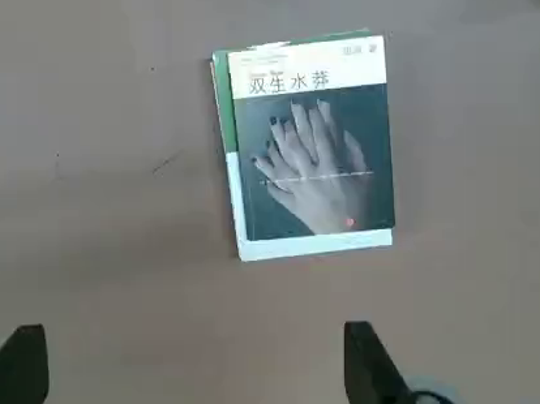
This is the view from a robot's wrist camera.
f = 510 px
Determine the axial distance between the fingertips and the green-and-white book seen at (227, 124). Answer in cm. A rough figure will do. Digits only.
42
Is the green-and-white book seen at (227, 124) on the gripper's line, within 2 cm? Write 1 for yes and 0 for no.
0
